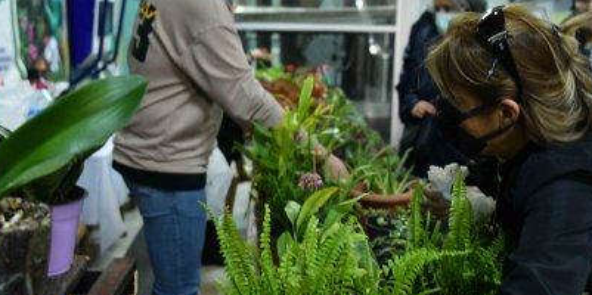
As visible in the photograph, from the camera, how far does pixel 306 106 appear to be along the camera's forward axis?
2.13m

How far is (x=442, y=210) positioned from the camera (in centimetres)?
153

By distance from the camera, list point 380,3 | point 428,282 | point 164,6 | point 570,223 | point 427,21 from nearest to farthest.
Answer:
point 570,223 < point 428,282 < point 164,6 < point 427,21 < point 380,3

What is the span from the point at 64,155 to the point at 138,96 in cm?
11

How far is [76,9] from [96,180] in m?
1.86

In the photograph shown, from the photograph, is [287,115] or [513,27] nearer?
[513,27]

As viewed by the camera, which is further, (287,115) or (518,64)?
(287,115)

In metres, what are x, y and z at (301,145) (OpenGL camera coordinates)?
(0.02, 0.01, -2.10)

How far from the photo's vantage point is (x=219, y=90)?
79.4 inches

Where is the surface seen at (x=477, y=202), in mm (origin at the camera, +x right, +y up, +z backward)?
(342, -104, -1303)

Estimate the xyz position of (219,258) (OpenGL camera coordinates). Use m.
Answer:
(-0.45, -0.65, -3.99)

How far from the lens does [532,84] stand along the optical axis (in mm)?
1095

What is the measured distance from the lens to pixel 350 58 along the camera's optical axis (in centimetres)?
588

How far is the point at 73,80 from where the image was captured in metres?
4.50

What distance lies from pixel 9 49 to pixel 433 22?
85.0 inches

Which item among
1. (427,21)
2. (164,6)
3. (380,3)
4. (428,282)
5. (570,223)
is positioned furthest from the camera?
(380,3)

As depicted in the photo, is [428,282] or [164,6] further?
[164,6]

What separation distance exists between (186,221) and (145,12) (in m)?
0.64

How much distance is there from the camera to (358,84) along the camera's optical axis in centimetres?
599

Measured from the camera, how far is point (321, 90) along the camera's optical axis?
11.4 ft

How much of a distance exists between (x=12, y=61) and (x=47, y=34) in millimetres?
717

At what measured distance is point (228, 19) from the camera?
2.03 meters

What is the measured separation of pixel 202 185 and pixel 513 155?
4.01ft
